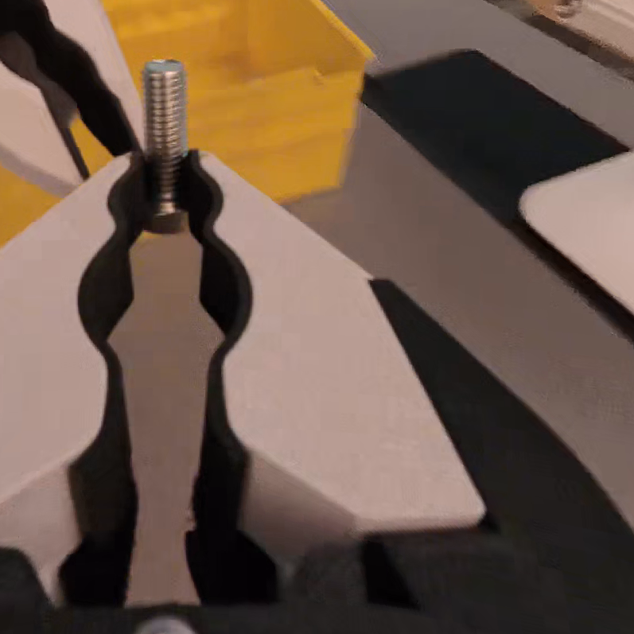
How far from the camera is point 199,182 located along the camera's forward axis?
0.384 feet

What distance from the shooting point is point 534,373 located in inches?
13.88

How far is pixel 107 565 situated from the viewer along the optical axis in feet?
0.918

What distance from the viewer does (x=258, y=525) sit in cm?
7.7

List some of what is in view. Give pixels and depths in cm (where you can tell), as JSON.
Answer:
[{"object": "bolt", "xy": [162, 126], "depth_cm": 12.6}, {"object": "yellow bin", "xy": [270, 60]}]

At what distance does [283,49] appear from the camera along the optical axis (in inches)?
18.00

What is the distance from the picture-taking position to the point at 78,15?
0.525ft
